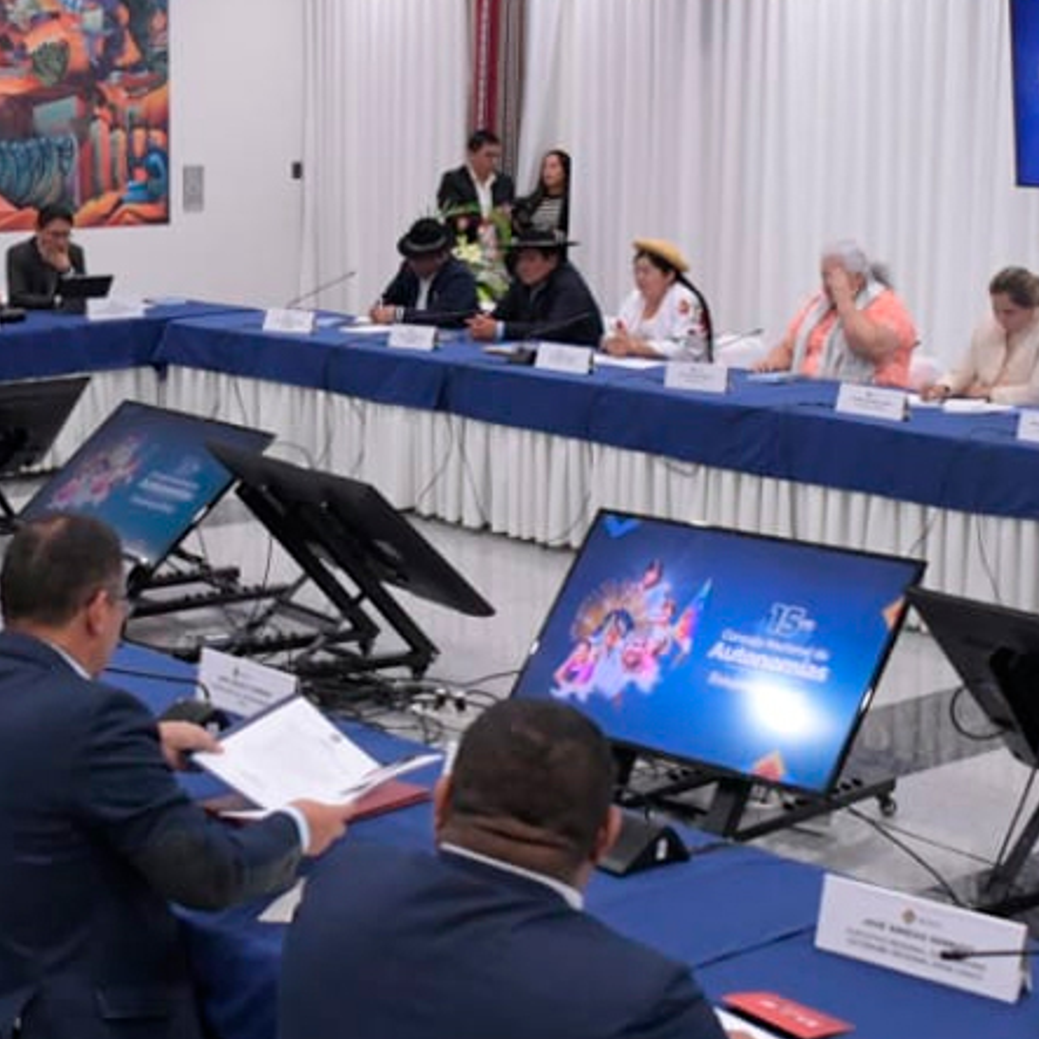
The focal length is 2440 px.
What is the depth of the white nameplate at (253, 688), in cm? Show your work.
Edges: (197, 660), (296, 693)
Actual size: about 17.2 cm
Size in the image = sqrt((296 - 197)^2 + (693 - 660)^2) = 104 px
Depth = focal length * actual size / size in the image = 2440 * 17.2 / 104 = 403.5 cm
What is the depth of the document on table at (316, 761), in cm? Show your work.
Edges: (195, 758), (437, 758)
Actual size: about 35.3 cm
Size in the image = 437 - 195 = 242 px
Depth = focal length * actual size / size in the image = 2440 * 35.3 / 242 = 355.9 cm
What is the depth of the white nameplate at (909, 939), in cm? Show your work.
Edges: (817, 914), (1029, 968)
Actual size: about 25.1 cm
Size in the image = sqrt((1029 - 817)^2 + (968 - 914)^2) = 219 px
Depth = focal length * actual size / size in the image = 2440 * 25.1 / 219 = 279.7 cm
